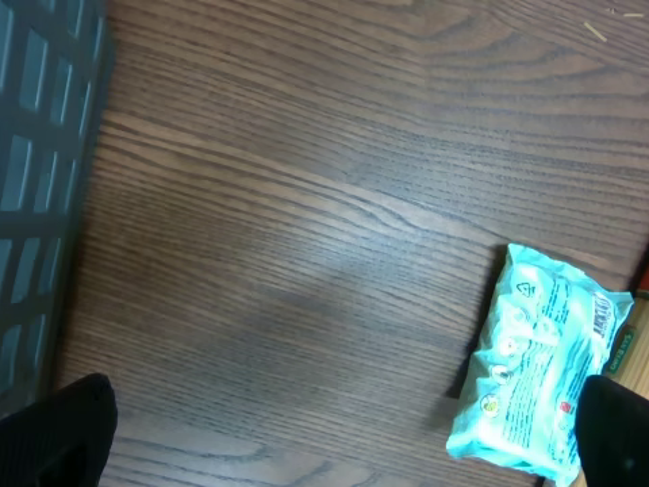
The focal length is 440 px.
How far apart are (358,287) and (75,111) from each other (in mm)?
172

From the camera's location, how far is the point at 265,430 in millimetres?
262

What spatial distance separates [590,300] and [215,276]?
21.8 cm

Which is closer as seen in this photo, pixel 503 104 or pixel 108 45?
pixel 108 45

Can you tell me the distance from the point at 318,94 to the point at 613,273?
0.716ft

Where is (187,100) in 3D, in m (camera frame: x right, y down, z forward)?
(-0.079, -0.083, 0.258)

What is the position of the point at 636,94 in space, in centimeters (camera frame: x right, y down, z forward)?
(20.1, -9.6, 27.3)

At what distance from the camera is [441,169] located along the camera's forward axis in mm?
266

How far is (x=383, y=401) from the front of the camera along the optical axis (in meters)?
0.266

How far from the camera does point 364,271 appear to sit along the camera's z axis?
0.868 feet

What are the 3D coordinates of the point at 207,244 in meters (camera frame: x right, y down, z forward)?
(-0.068, 0.000, 0.259)

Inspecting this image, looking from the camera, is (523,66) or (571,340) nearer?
(571,340)

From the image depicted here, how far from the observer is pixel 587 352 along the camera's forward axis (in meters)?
0.241

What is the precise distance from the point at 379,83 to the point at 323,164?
6.0 centimetres

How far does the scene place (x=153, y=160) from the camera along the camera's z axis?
0.257 metres

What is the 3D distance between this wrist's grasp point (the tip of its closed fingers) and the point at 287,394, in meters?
0.178

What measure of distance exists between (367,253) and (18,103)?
0.180m

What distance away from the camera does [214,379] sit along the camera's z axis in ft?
0.854

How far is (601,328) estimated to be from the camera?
0.793ft

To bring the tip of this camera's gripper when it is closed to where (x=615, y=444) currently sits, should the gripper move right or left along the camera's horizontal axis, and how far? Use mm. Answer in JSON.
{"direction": "right", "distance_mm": 50}

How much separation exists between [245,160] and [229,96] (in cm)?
3.8

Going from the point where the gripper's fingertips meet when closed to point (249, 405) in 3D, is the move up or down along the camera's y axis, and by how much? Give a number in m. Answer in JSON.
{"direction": "down", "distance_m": 0.062}

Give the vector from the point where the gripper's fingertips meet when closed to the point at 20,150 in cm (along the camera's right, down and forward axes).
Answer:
(-11.2, -6.7, 6.6)

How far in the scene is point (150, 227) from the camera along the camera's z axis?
0.257 meters
